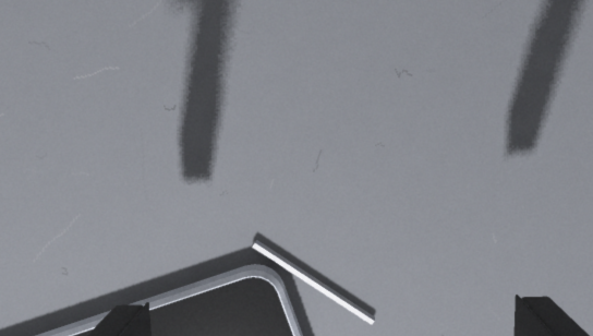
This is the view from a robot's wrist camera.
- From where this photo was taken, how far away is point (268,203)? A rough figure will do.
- It's 0.17 m away.
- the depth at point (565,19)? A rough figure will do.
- Point (565,19) sits about 0.15 m away.
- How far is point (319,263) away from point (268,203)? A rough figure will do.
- I'd say 0.03 m.
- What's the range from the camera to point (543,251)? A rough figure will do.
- That's 0.17 m.
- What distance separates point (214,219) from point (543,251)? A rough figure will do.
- Close to 0.12 m.
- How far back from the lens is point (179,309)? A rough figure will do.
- 0.17 m from the camera.
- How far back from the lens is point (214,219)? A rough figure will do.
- 0.17 m.
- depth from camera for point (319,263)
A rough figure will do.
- Depth: 0.17 m.
